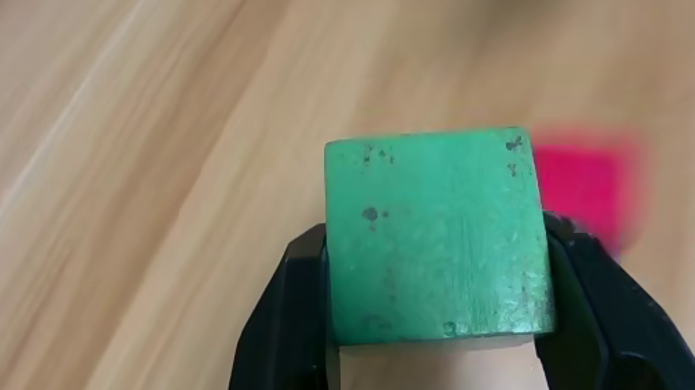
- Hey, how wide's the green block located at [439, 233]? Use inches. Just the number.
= 1.6
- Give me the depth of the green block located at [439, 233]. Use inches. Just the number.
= 3.9
